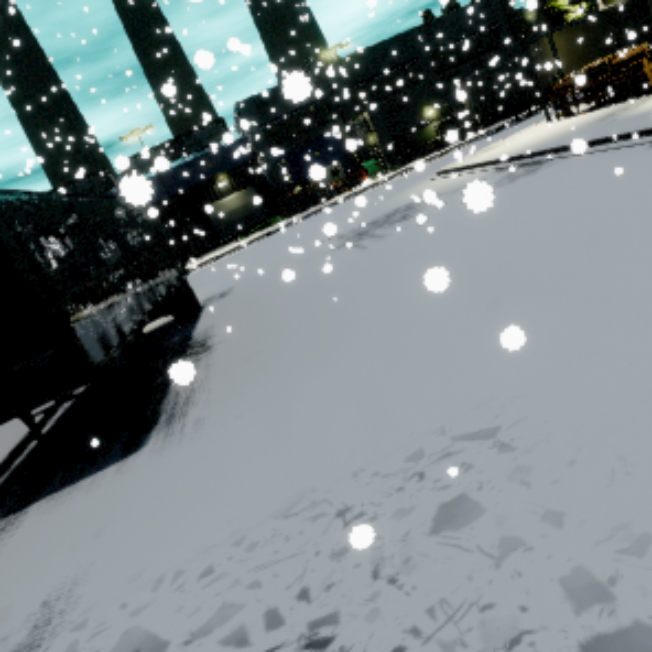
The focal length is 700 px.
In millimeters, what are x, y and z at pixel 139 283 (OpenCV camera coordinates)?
(-4053, -945, 16416)

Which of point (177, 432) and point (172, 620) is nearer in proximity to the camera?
point (172, 620)

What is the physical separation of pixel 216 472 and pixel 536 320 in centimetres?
399

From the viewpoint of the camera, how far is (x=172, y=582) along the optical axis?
598 centimetres

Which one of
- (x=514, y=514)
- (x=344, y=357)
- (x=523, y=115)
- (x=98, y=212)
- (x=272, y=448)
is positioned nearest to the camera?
(x=514, y=514)

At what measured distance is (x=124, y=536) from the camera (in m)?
7.52

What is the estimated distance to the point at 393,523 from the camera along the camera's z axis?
5.14 metres

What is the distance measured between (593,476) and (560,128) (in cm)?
2481

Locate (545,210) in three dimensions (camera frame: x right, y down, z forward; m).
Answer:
(4.49, -2.34, 13.88)

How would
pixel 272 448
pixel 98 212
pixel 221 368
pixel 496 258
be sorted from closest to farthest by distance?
1. pixel 272 448
2. pixel 496 258
3. pixel 221 368
4. pixel 98 212

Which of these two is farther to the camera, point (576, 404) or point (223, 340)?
point (223, 340)

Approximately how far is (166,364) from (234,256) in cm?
2815

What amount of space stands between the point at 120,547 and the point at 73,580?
488 mm

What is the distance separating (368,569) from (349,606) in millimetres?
349

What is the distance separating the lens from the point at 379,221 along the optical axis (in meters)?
26.2

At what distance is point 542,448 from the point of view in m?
5.12

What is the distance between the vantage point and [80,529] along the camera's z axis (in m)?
8.43

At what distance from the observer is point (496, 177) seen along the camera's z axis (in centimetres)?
2307

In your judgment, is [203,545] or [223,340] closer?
[203,545]

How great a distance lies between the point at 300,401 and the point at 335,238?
1859 centimetres

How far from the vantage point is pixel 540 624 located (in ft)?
11.4

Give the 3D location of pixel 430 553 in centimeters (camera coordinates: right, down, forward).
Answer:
(70, 149, 453)

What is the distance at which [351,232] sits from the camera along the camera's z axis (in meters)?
27.0
